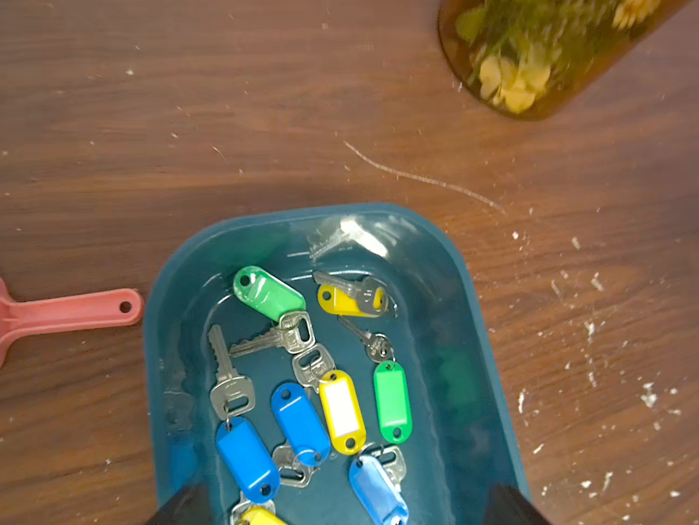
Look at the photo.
Quick one: the surface at x=88, y=148 or the surface at x=510, y=111, which is farther out from the camera?
The surface at x=510, y=111.
Is the surface at x=284, y=33 further back in the scene than the surface at x=245, y=232?
Yep.
Looking at this photo, what's the depth of the surface at x=283, y=444, in m?
0.214 meters.
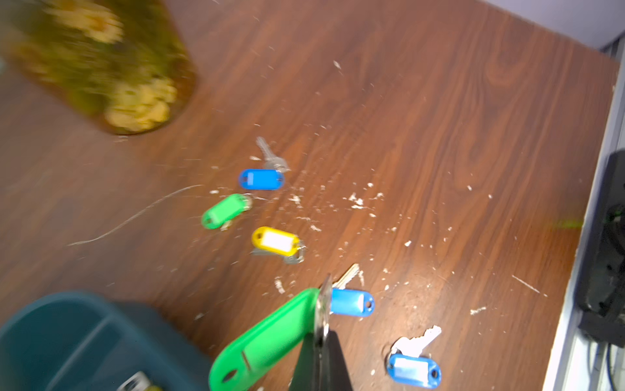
Quick one: the surface at x=550, y=140 or the surface at x=335, y=375, which is farther out from the camera?
The surface at x=550, y=140.
Is the surface at x=559, y=56 further back in the scene than the surface at x=124, y=78?
Yep.
Looking at this photo, what's the depth of the surface at x=514, y=299, in m?
0.225 meters.
